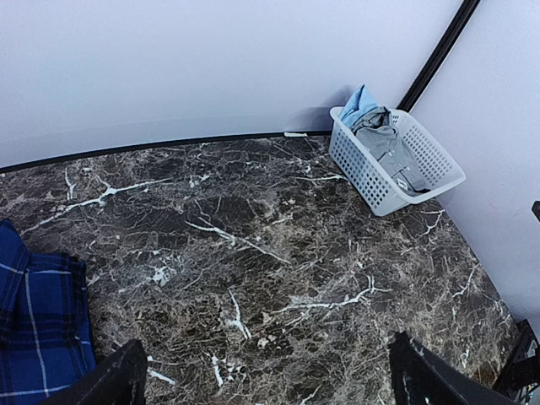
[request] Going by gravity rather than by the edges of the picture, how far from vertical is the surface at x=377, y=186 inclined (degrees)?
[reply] 19°.
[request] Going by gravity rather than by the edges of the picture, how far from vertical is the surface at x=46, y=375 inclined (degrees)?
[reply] 62°.
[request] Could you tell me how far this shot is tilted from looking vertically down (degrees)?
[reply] 44°.
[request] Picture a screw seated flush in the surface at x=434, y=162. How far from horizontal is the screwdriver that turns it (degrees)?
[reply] 13°.
